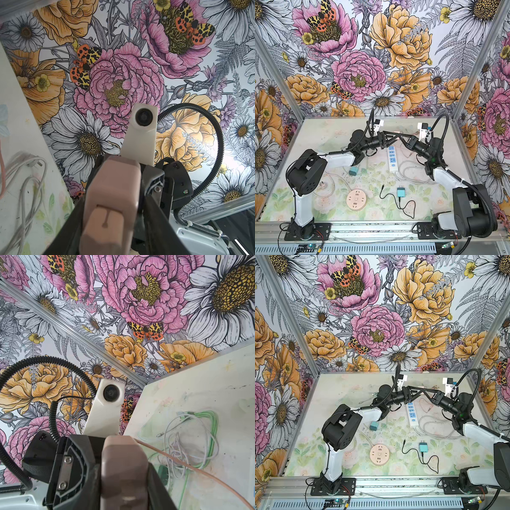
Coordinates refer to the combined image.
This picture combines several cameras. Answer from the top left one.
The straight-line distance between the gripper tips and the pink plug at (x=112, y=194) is 21 mm.
